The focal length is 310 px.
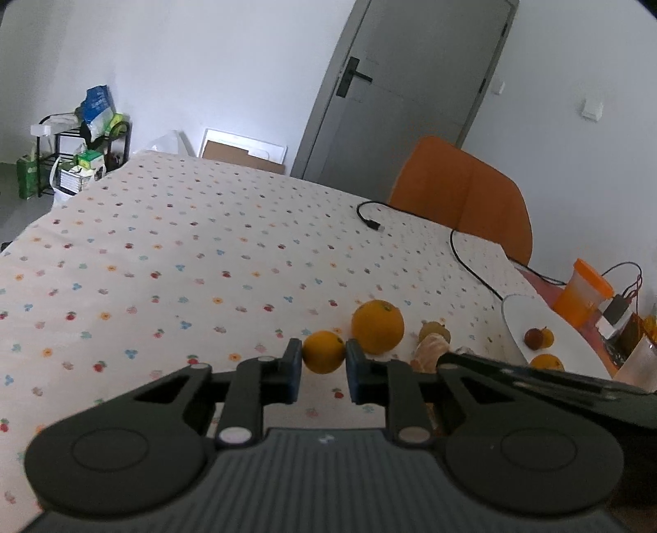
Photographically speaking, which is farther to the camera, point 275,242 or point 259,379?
point 275,242

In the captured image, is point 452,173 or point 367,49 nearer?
point 452,173

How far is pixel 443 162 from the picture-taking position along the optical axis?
2.250ft

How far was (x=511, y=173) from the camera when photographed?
3.899 feet

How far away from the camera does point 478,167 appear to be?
740mm

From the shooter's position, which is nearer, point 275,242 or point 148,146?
point 275,242

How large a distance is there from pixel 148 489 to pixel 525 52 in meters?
1.943

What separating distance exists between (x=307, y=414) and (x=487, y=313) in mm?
266

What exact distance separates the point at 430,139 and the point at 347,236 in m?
0.489

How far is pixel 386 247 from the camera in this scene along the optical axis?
1.243 ft

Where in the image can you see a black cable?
(459, 259)

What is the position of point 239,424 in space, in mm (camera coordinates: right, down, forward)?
(-21, 35, 64)

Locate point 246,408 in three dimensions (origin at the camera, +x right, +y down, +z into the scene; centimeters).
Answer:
(-2.0, 3.4, 7.1)

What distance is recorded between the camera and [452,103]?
145.5cm

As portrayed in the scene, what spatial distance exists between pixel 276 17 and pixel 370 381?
67.45 inches

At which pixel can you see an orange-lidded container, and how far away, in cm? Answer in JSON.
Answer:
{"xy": [583, 295], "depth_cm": 40.1}

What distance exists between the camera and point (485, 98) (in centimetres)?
140.1

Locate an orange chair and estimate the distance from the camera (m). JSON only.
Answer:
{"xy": [464, 193], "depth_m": 0.739}

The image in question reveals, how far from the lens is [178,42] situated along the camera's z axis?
3.662ft

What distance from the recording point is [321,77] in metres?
1.354

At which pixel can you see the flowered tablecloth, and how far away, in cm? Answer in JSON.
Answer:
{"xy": [185, 263], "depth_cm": 22.8}
